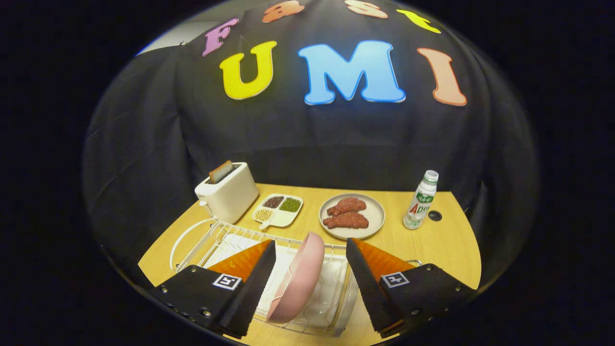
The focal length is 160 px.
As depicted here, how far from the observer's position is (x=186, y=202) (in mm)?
793

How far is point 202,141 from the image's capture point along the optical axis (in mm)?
716

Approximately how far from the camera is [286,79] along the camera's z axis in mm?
464

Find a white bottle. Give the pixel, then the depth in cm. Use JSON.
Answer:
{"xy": [421, 199], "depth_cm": 31.7}

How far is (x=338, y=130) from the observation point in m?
0.534

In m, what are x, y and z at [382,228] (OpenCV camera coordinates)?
(0.206, 0.165, 0.409)

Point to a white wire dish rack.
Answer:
(211, 238)

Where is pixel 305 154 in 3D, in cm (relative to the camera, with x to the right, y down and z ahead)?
(-2.5, -11.1, 62.0)

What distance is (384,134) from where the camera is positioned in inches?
19.41

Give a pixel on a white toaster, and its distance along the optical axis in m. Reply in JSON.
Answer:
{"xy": [228, 194], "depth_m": 0.471}

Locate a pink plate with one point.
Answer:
(300, 278)

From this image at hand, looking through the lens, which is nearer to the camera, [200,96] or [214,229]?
[214,229]

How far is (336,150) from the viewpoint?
1.895 ft

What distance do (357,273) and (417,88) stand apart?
606mm

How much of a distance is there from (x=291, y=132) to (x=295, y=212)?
340 millimetres

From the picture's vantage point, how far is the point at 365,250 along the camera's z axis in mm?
116

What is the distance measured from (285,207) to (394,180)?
440 millimetres

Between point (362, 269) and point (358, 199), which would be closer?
point (362, 269)

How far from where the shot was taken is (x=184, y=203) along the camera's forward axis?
2.537 feet

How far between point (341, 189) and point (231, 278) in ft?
2.017

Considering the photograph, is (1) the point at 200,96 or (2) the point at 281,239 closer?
(2) the point at 281,239
